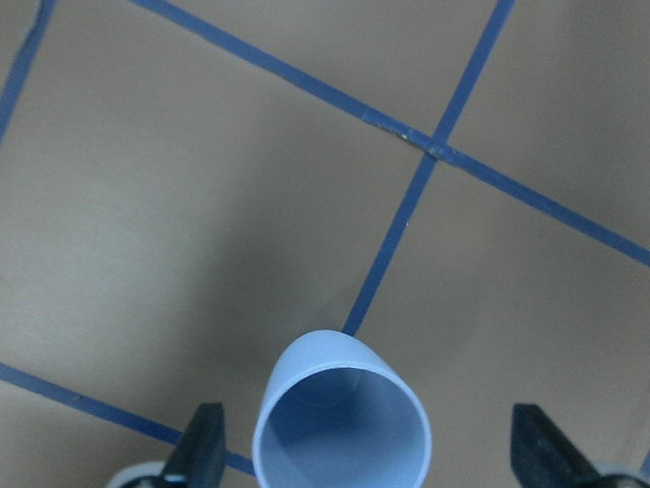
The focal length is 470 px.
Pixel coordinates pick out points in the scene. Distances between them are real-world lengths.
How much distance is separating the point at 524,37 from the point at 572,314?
0.614ft

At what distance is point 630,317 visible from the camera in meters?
0.327

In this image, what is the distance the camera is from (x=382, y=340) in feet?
1.021

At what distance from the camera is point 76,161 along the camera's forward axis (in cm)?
28.2

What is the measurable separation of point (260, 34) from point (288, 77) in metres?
0.031

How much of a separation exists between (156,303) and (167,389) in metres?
0.056

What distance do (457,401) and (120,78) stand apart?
0.297 meters

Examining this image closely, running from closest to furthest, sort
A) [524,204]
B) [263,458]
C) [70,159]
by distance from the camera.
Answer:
[263,458], [70,159], [524,204]

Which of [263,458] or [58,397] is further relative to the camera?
[58,397]

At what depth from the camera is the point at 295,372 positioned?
0.214 m

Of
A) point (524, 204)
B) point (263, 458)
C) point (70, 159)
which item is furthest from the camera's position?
point (524, 204)

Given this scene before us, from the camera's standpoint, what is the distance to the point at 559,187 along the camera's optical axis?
0.314 m

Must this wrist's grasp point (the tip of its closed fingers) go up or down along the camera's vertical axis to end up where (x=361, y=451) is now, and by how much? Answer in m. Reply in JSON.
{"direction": "down", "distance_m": 0.057}

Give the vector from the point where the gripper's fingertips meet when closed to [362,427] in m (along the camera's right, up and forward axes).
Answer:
(0.008, -0.050, 0.118)

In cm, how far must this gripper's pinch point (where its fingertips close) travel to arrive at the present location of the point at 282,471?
9.0

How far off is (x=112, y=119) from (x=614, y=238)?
0.335m

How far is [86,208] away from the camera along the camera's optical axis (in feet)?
0.936

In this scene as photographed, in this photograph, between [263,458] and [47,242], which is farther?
[47,242]

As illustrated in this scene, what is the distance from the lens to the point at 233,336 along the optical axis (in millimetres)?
301

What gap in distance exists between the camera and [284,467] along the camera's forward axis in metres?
0.234

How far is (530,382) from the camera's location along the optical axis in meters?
0.324

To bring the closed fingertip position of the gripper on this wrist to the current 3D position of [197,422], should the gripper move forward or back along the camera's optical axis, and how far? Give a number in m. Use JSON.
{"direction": "back", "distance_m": 0.029}

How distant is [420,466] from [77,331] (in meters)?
0.216

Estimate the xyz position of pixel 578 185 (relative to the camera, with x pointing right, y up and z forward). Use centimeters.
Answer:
(16.8, 4.0, 31.5)

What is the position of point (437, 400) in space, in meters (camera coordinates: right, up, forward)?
(0.074, -0.104, 0.319)

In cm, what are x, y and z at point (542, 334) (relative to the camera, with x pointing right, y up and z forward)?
(14.7, -6.1, 32.2)

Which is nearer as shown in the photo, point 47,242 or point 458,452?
point 47,242
